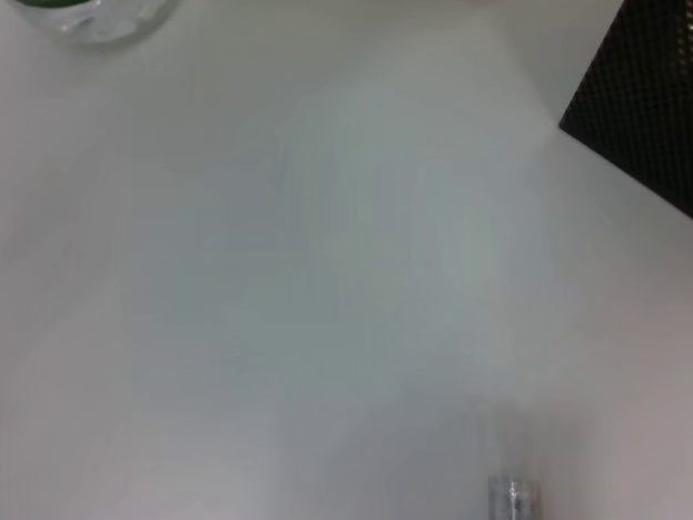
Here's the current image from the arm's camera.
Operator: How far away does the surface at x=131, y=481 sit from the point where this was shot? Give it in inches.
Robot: 8.1 inches
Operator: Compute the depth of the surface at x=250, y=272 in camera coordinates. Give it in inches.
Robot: 8.5 inches
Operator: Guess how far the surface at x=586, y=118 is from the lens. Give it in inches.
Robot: 8.0 inches
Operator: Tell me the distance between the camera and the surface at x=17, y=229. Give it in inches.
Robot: 9.0 inches
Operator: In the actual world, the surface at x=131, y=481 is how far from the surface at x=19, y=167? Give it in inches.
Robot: 4.4 inches
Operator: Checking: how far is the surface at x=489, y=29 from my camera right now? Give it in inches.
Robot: 9.0 inches
